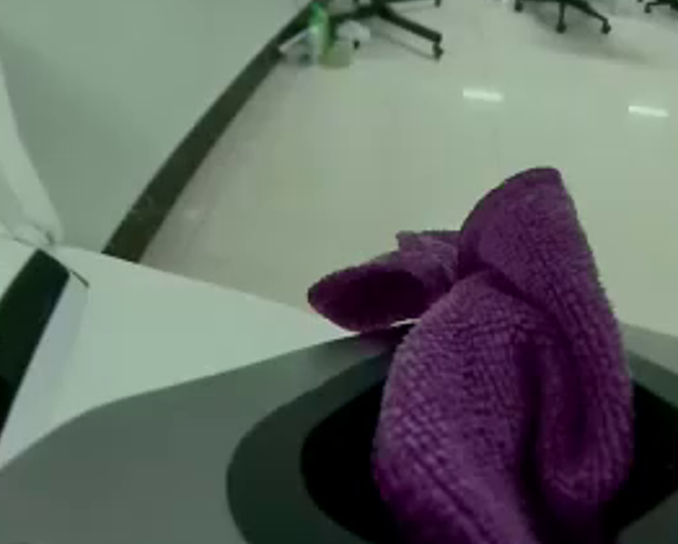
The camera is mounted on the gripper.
the point at (177, 260) z-depth (centimeters): 105.7
the cloth at (508, 410) distance to camera (centimeters): 7.3
the point at (459, 136) distance from viewpoint (centimeters): 122.6
depth to the point at (172, 260) (centimeters): 105.6
depth to the point at (653, 226) (centimeters): 93.8
the point at (249, 249) or the point at (288, 94) in front: point at (249, 249)
the point at (648, 29) depth value (centimeters): 158.6
